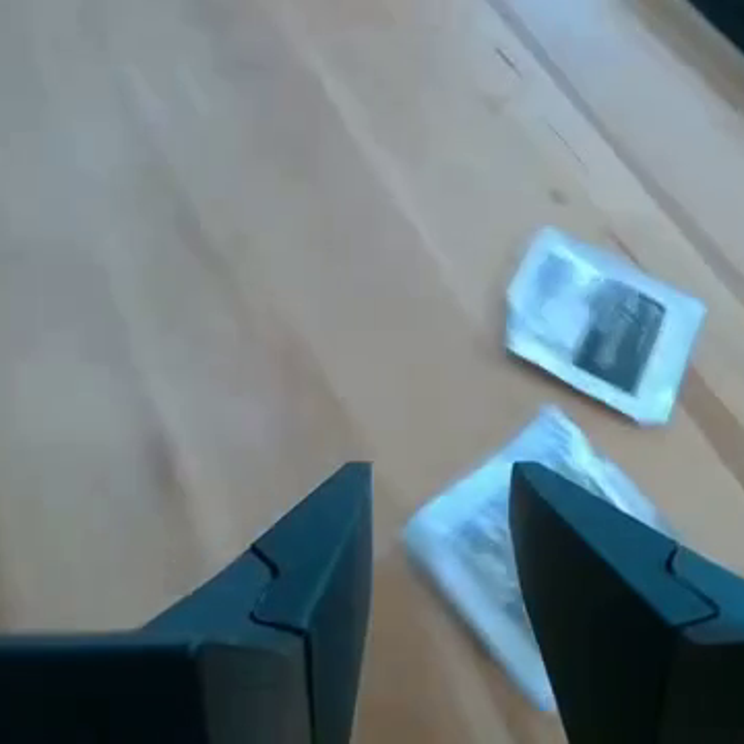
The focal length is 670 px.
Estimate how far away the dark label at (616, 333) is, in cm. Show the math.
Physical span ≈ 2.0 cm
Opposite edges: (591, 324), (652, 348)
Span in the image = √((652 − 591)² + (348 − 324)²) = 66 px
Depth = focal length × physical span / span in the image = 670 × 2.0 / 66 = 20.3 cm
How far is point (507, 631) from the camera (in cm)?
15.3
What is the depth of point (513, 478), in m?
0.102
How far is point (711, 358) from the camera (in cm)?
20.3
